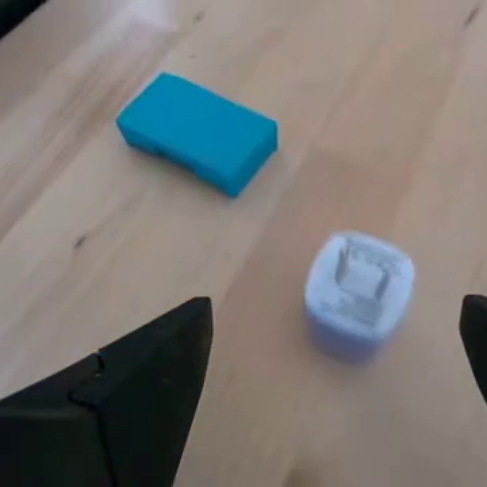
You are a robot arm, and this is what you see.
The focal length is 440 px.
Estimate the actual length of the teal block.
Options: 6.5 centimeters | 10.8 centimeters
=> 6.5 centimeters
the depth at the pale lilac cube?
Options: 12.6 centimeters | 7.0 centimeters | 22.8 centimeters | 41.3 centimeters
=> 12.6 centimeters
